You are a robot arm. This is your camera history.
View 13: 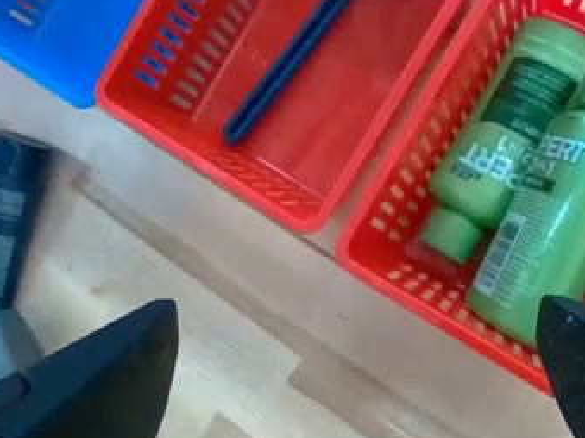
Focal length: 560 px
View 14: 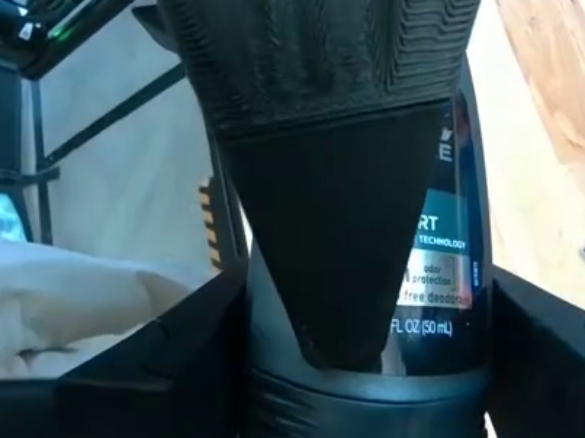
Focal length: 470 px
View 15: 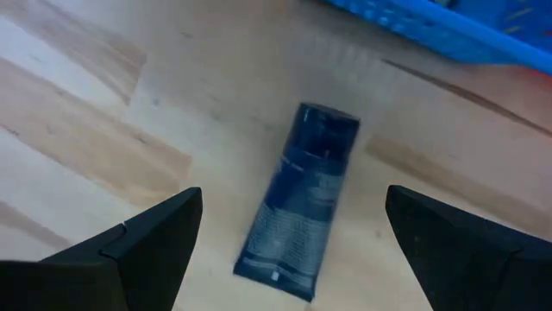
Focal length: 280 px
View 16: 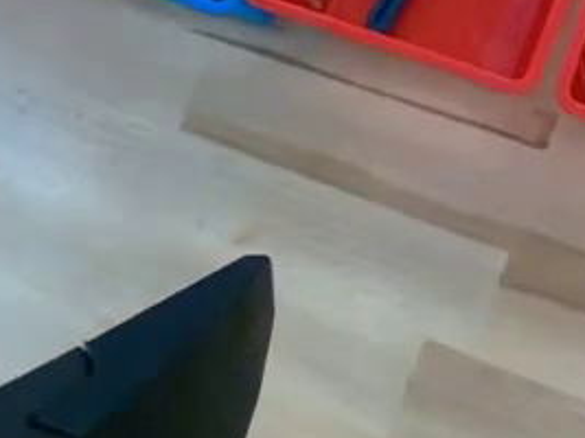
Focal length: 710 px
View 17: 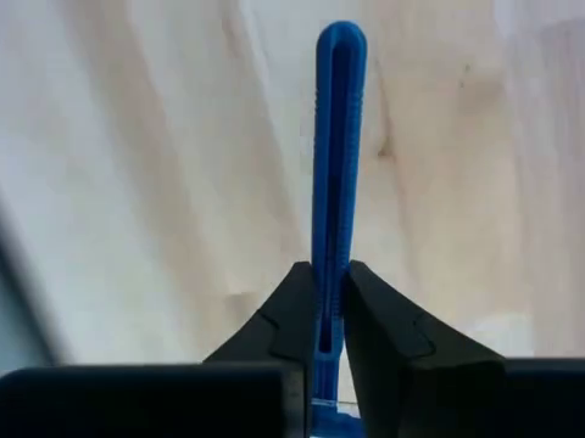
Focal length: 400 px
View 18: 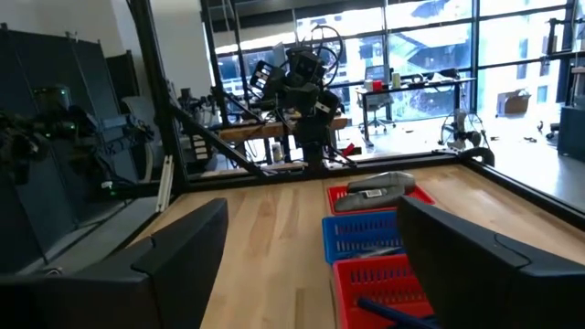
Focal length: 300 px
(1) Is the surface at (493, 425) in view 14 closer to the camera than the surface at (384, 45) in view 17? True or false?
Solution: true
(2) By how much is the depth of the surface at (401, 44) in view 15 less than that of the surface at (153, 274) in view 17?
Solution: 0.044 meters
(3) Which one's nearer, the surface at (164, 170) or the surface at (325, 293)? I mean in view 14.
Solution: the surface at (325, 293)
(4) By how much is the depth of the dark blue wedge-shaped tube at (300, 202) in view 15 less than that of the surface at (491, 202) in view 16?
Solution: 0.152 meters
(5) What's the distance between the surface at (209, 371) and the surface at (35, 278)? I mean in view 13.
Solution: 0.112 meters
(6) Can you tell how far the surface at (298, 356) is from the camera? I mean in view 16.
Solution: 0.305 meters
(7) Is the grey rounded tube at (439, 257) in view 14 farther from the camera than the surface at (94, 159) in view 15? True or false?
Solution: false
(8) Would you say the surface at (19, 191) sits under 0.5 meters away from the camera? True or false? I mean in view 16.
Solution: true
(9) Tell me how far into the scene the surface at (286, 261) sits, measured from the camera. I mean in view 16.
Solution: 0.310 meters
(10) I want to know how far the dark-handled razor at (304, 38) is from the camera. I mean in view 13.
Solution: 0.260 meters
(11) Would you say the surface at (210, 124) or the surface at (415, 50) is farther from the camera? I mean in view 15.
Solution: the surface at (210, 124)
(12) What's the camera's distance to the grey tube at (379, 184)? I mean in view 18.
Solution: 0.490 meters
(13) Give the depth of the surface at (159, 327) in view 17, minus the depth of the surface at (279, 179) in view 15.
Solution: 0.056 meters
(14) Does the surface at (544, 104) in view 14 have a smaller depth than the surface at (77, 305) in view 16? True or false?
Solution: true
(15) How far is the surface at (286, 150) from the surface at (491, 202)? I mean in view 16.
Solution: 0.092 meters
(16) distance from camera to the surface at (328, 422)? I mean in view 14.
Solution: 0.068 meters
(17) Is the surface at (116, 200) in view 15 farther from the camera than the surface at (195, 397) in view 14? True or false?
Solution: true
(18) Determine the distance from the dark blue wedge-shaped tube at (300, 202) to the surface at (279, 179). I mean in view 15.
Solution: 0.014 meters
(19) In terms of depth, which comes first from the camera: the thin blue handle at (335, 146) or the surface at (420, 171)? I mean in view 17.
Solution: the thin blue handle at (335, 146)
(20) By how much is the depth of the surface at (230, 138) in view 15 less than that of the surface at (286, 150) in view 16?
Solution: 0.159 meters
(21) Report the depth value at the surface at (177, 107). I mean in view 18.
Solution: 0.737 meters
